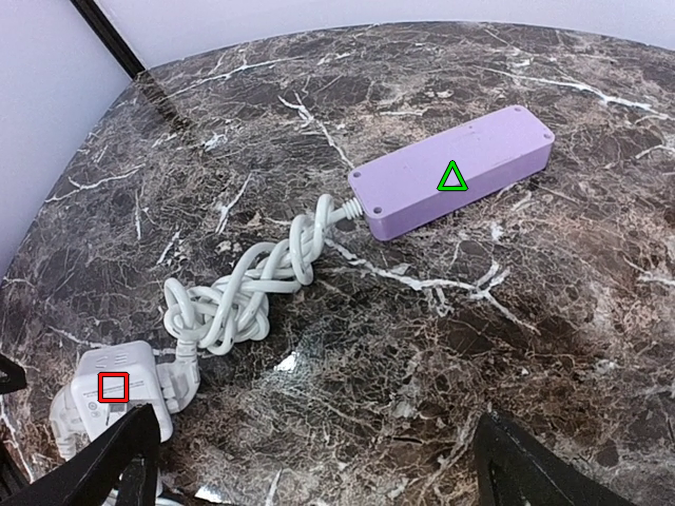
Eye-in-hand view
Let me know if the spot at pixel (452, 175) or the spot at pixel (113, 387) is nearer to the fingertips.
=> spot at pixel (113, 387)
